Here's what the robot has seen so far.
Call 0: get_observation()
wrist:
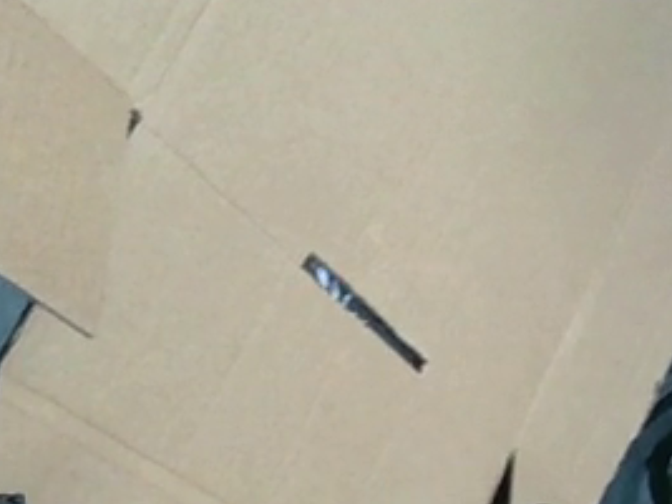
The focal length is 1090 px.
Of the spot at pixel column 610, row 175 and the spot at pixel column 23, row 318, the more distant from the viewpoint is the spot at pixel column 610, row 175.
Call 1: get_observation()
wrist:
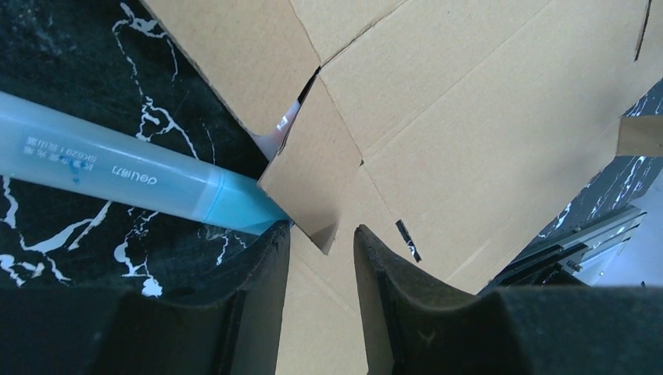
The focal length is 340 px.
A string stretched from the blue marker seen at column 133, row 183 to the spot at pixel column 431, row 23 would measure fifteen centimetres.
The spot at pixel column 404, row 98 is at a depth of eighteen centimetres.
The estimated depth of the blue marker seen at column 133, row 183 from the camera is eleven centimetres.
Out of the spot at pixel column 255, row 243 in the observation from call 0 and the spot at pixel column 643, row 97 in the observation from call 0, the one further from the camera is the spot at pixel column 643, row 97 in the observation from call 0.
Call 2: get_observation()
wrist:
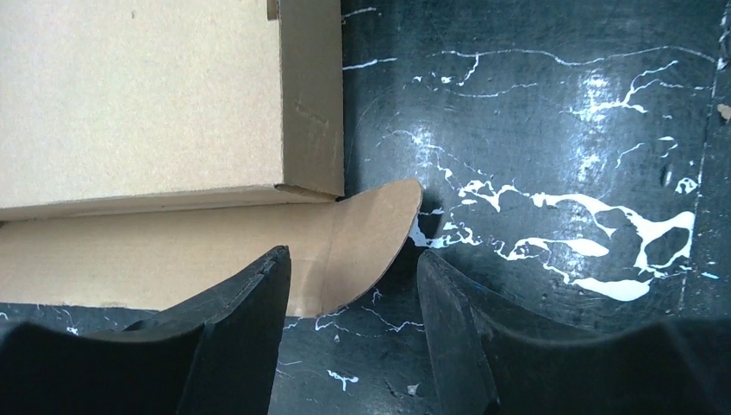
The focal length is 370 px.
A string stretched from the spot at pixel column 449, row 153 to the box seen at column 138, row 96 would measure fourteen centimetres.
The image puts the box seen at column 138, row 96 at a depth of fifteen centimetres.
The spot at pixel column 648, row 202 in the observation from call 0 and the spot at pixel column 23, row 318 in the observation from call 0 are twenty-four centimetres apart.
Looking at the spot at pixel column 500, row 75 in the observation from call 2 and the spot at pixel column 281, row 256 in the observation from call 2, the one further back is the spot at pixel column 500, row 75 in the observation from call 2.
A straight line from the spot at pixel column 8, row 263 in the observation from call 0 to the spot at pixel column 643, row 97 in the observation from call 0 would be twenty-four centimetres long.
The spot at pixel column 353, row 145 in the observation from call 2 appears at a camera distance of nineteen centimetres.
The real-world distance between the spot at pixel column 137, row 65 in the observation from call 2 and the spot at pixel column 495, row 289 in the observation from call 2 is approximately eighteen centimetres.
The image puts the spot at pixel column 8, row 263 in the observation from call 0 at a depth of twenty-one centimetres.
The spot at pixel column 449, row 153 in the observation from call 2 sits seventeen centimetres from the camera.
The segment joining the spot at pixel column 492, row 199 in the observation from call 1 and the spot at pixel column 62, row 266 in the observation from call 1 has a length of twenty-eight centimetres.
